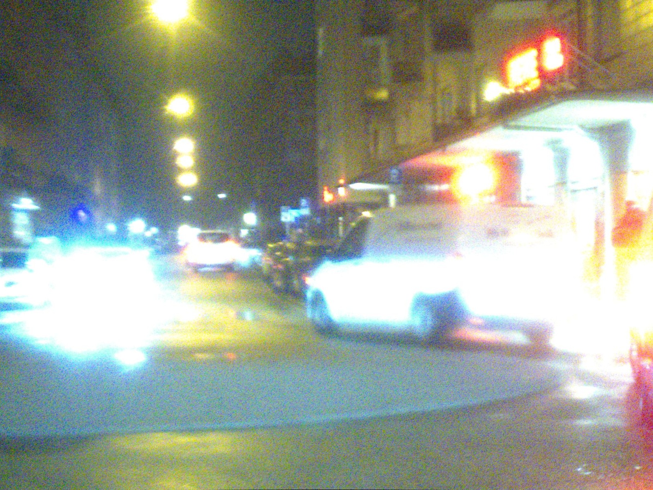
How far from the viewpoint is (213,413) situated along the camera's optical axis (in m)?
11.0

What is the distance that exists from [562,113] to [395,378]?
42.9ft

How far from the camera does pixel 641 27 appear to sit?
2396cm

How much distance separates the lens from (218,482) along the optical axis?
8.33m

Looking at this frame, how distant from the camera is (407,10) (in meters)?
47.2

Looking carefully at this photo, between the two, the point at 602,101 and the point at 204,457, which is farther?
the point at 602,101

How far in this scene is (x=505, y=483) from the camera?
26.7ft

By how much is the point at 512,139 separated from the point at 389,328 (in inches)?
501

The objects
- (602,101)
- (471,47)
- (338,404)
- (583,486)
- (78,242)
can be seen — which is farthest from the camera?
(471,47)

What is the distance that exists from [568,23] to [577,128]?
3073 mm

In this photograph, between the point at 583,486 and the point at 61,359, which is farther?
the point at 61,359

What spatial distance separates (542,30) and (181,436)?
23.5m

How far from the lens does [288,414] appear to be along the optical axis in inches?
425

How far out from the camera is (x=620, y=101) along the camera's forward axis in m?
22.7

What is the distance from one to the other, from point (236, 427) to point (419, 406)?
1.67 m

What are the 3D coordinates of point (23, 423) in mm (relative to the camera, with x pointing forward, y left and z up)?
(10370, 2253, -1313)

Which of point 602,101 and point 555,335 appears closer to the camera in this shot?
point 555,335

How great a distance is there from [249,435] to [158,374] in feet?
10.8

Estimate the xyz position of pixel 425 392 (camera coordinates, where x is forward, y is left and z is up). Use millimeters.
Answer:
(11936, -844, -1249)

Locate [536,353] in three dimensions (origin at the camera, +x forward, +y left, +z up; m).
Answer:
(17.07, -2.56, -1.31)

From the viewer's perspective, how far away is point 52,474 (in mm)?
8425

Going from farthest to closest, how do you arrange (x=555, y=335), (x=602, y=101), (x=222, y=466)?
(x=602, y=101) > (x=555, y=335) > (x=222, y=466)

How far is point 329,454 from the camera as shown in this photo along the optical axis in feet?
30.3
